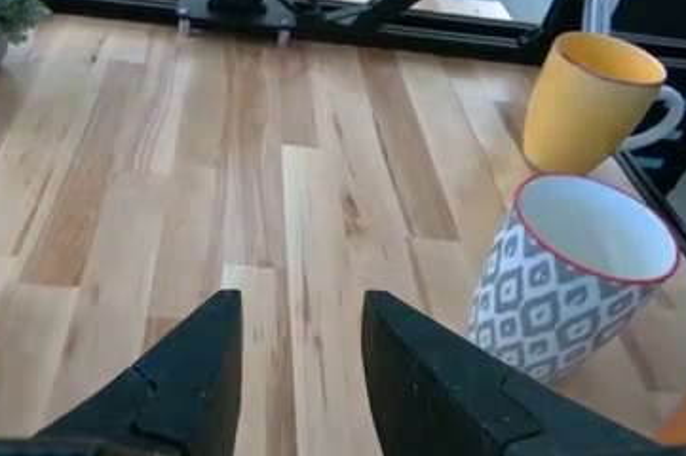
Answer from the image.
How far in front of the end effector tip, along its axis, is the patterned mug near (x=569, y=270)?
Approximately 6.9 in

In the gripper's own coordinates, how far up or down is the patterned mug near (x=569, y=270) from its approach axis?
Down by 2.9 in

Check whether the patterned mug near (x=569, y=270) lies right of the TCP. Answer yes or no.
Yes

